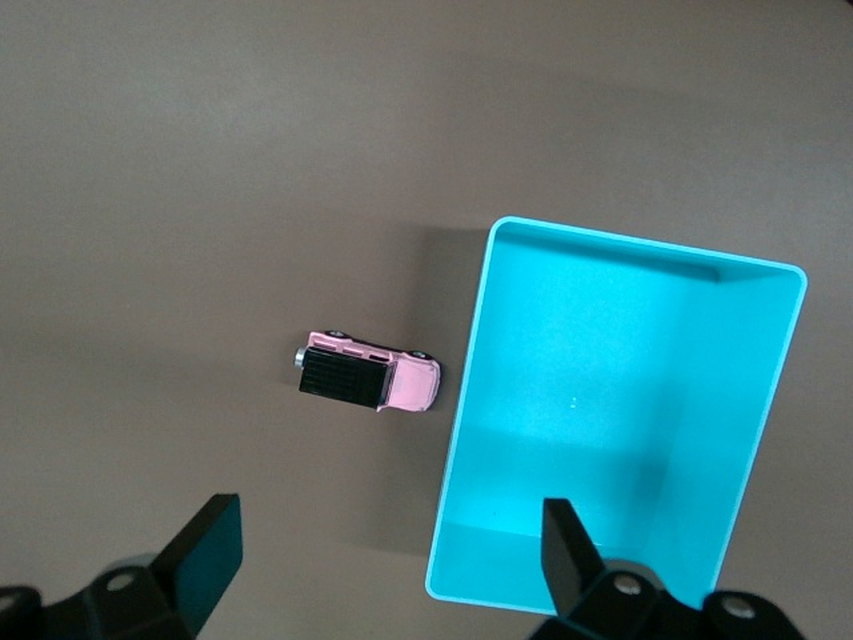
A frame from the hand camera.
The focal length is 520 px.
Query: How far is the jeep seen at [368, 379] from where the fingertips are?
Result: 29cm
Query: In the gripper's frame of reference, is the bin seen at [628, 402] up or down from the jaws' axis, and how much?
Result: down 6cm
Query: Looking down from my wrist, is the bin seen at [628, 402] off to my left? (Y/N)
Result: N
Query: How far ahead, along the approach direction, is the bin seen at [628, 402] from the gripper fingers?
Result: 33cm
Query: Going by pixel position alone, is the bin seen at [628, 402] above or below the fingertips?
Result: above
